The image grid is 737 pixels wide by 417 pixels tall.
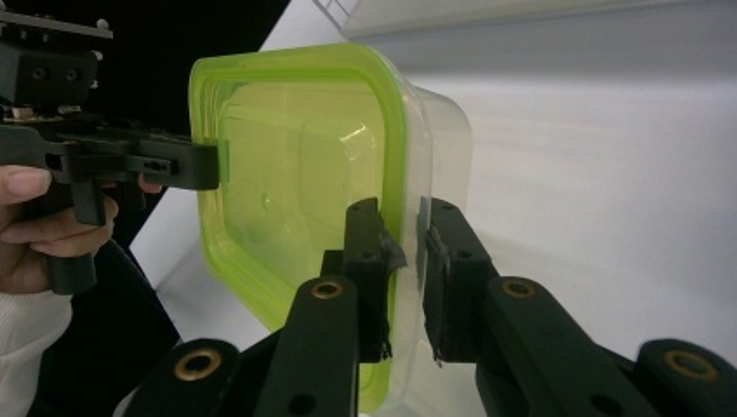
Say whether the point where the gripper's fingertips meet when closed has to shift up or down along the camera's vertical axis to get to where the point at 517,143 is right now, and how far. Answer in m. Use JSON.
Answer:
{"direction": "up", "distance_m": 0.043}

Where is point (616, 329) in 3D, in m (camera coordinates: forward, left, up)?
(0.137, -0.091, -0.044)

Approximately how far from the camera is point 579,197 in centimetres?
16.7

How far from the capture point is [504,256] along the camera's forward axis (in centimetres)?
17.5

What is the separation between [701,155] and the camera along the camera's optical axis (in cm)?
14.6

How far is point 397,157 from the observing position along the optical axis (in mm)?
96

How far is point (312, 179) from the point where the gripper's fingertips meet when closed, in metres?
0.08

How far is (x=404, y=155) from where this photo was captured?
0.312ft

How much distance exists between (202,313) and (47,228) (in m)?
0.13

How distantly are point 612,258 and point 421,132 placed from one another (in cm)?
10.6

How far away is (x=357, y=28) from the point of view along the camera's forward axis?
1.119ft

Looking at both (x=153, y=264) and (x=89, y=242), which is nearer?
(x=89, y=242)

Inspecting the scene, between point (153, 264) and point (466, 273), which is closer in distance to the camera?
point (466, 273)

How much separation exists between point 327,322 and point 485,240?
0.14m

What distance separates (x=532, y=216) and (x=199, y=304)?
27.6 centimetres

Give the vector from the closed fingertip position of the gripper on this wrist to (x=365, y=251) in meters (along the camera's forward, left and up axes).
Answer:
(-0.032, 0.009, -0.001)

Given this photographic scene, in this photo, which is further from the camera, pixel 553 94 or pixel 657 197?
pixel 553 94

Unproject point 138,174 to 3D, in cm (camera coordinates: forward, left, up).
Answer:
(19.9, 12.1, 1.9)

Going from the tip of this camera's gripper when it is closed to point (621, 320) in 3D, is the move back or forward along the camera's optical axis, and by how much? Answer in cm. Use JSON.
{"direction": "forward", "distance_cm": 2.5}

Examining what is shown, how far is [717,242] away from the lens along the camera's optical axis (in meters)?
0.13

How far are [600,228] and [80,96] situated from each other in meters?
0.29

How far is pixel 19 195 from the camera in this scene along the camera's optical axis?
0.597ft

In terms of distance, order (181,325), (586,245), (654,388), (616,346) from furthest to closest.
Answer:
(181,325) > (586,245) > (616,346) > (654,388)

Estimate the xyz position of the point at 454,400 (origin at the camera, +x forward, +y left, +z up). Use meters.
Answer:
(0.161, -0.037, -0.082)

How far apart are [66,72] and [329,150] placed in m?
0.17

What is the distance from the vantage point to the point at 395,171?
97mm

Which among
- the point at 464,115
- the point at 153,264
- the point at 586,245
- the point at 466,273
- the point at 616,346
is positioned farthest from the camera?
the point at 153,264
